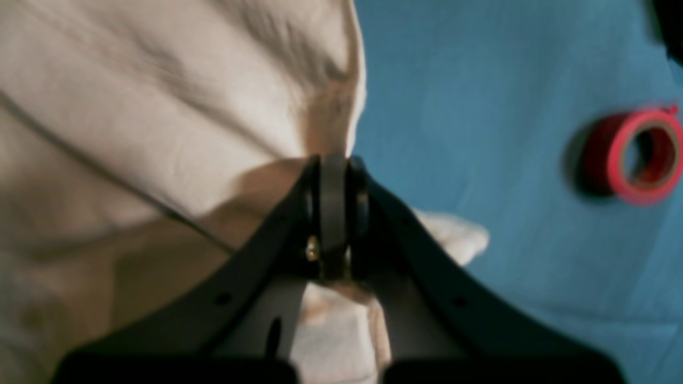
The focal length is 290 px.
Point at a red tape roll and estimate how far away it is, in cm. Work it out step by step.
Position in the image: (646, 187)
Edges: (628, 113), (638, 204)
Size in pixels = √((638 − 628)² + (204 − 113)²) = 92 px
Real size ≈ 4.6 cm
Depth = focal length × real size / size in pixels = 290 × 4.6 / 92 = 14.5 cm
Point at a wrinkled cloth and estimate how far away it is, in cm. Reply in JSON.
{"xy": [174, 97], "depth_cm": 13.3}
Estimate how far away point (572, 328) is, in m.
0.18
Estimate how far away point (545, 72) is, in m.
0.14
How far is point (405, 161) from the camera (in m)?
0.15
